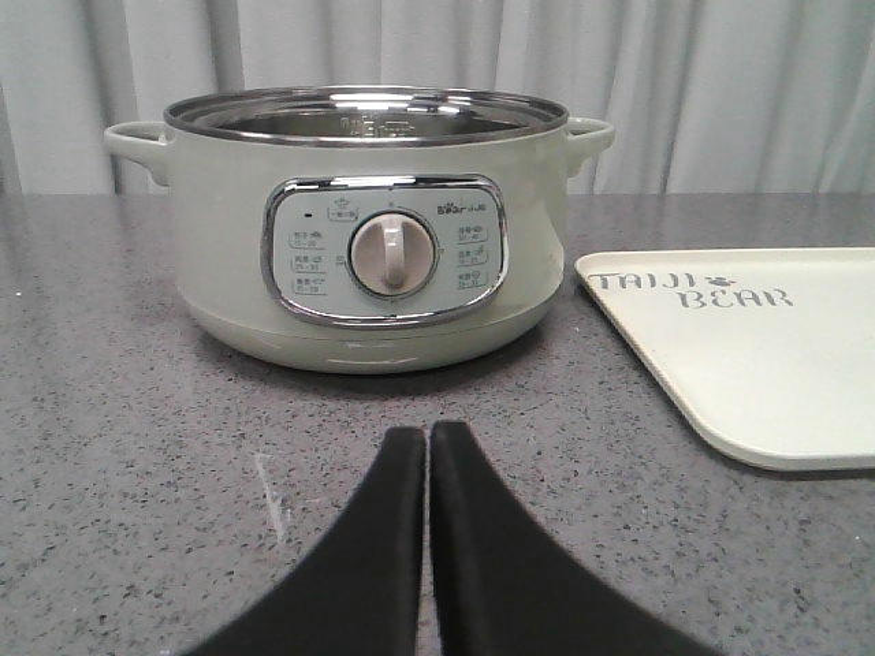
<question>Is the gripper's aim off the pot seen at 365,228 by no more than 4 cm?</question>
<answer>Yep.</answer>
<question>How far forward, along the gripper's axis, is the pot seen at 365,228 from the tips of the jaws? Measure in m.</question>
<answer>0.199 m.</answer>
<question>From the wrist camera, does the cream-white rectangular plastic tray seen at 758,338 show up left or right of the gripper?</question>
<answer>Right.</answer>
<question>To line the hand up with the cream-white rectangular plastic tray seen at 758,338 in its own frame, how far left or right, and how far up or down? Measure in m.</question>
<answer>Right by 0.212 m, then down by 0.105 m.</answer>
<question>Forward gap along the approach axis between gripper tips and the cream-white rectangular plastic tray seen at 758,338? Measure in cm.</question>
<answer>27.5 cm.</answer>
